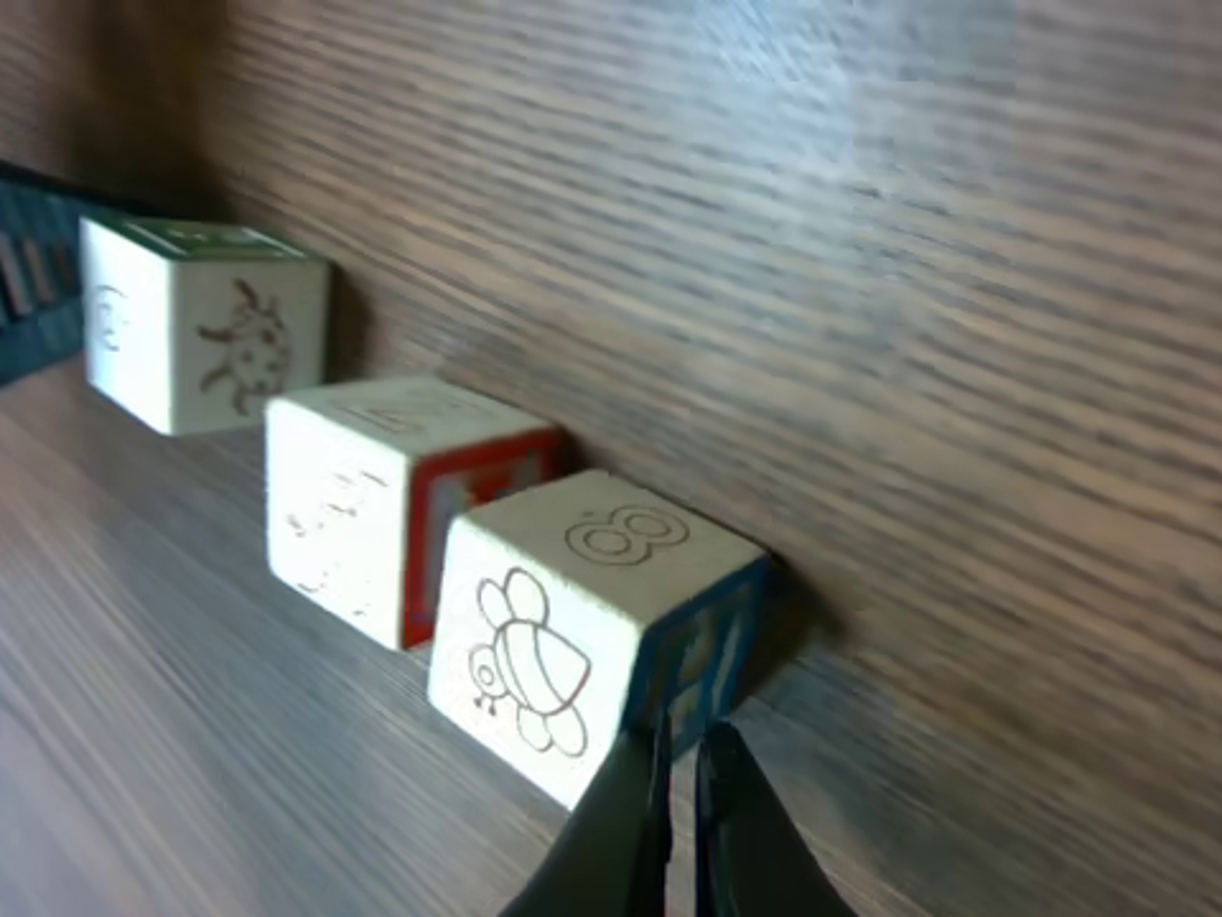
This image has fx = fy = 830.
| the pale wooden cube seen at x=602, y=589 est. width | 4 centimeters |
